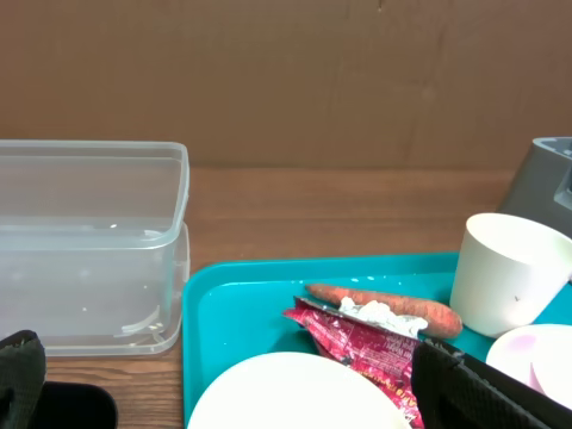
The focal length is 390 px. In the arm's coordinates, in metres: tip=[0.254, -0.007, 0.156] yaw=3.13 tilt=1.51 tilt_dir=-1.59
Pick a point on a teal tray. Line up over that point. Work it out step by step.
Teal tray: pixel (237, 292)
Where the gripper would land: below the picture
Error right in the picture ~ 0.016 m
Error up in the picture ~ 0.213 m
Picture right, in the arm's axes = (cos(yaw), sin(yaw)) = (cos(3.13), sin(3.13)) = (-1.000, 0.012)
Picture up, in the arm's axes = (-sin(yaw), cos(yaw)) = (-0.012, -1.000)
Move = error right * picture right + error up * picture up = 0.016 * (-1.000, 0.012) + 0.213 * (-0.012, -1.000) = (-0.019, -0.213) m
New position = tip + move = (0.254, -0.007) + (-0.019, -0.213) = (0.235, -0.220) m
Distance to move = sqrt((-0.019)**2 + (-0.213)**2) = 0.214 m
Lined up to begin with (within 0.02 m)? 0.214 >= 0.02, so no
